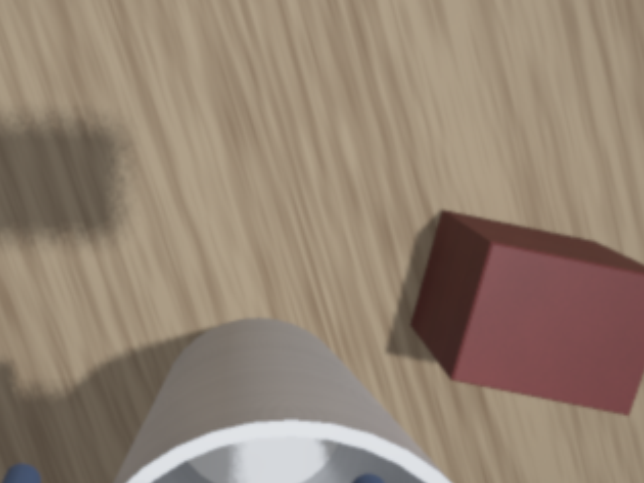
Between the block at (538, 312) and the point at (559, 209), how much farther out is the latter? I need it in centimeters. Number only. 3.8
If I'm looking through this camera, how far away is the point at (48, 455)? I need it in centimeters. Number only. 22.7
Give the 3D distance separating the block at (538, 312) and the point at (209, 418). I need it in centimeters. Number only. 9.0
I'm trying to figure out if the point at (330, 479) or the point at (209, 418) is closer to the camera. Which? point at (209, 418)
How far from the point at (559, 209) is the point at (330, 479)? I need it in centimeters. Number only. 10.3
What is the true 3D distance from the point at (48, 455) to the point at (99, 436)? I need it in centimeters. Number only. 1.7
